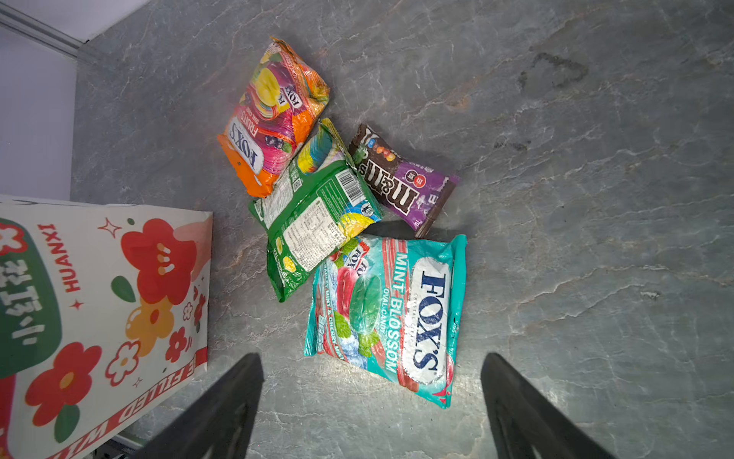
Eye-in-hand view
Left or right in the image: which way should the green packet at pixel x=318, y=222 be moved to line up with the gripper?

Right

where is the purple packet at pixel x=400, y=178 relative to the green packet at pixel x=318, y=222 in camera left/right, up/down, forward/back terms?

Right by 7.9 cm; up by 3.8 cm; back by 1.0 cm

